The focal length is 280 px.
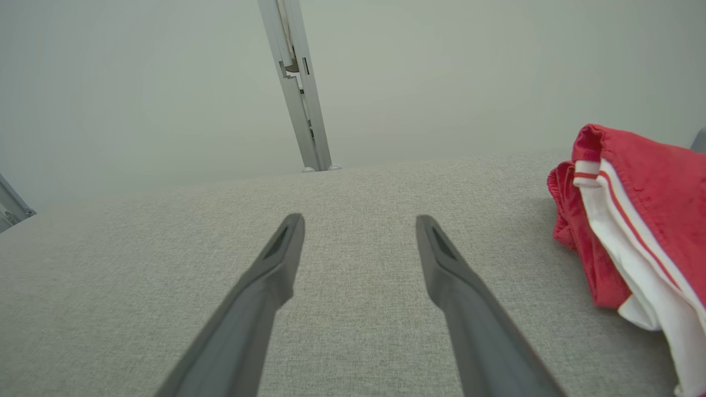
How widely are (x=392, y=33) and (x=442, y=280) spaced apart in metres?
0.608

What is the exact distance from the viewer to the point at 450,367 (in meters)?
0.173

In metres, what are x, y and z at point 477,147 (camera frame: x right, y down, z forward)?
(0.301, -0.124, 0.684)

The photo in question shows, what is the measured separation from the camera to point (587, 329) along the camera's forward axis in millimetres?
178

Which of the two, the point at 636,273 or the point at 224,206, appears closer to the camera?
the point at 636,273

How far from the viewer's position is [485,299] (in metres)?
0.070

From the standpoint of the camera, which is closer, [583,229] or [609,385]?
[609,385]

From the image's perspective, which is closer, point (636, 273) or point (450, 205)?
point (636, 273)

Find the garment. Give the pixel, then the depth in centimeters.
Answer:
(652, 223), 16.5 centimeters

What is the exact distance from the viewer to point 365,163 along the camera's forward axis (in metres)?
0.724

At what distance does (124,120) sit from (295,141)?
1.423ft

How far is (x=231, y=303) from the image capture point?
71 mm

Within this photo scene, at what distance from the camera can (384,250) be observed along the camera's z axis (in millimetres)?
260

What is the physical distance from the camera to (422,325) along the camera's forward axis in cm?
19.6

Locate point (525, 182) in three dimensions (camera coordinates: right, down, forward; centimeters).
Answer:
(19.7, -1.8, 32.2)

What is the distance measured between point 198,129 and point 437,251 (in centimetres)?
75.7

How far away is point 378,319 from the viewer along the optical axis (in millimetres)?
204

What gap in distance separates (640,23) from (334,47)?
61.9 cm
